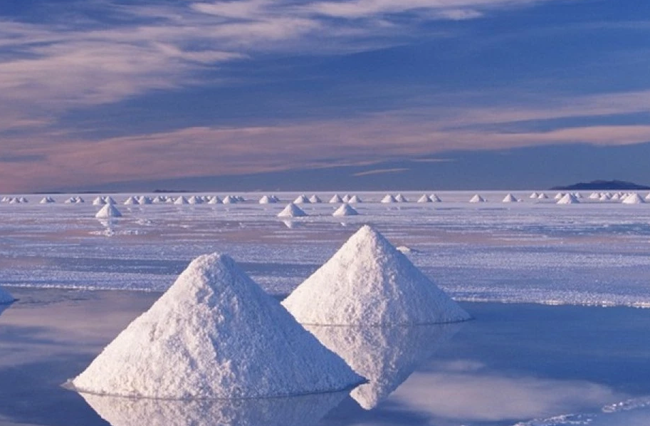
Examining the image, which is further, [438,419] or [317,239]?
[317,239]

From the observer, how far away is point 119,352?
8.07 meters

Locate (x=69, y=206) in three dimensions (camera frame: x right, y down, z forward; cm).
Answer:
(-1967, -52, 7589)

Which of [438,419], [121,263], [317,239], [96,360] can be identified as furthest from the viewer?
[317,239]

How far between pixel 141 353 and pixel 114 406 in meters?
0.64

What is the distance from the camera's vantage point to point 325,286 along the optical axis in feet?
38.6

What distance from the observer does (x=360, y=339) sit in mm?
10306

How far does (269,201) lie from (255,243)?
5164cm

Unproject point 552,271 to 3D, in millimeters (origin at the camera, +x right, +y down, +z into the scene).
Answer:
(4000, 1036, 17527)

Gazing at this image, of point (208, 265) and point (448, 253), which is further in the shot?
point (448, 253)

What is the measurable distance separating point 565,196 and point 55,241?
49.7 meters

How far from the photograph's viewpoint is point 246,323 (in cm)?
799

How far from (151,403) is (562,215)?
40249 millimetres

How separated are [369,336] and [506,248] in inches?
528

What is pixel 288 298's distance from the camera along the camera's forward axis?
12.1 metres

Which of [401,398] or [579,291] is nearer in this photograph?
[401,398]

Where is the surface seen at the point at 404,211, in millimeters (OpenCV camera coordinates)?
(4156, -54, 52215)

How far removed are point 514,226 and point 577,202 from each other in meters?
37.8

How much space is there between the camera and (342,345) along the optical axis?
391 inches

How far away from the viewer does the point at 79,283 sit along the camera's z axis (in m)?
15.7

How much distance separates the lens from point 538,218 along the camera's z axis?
4249 cm

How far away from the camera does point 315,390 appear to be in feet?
25.4

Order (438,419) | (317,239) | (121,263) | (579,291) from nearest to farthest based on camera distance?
(438,419), (579,291), (121,263), (317,239)
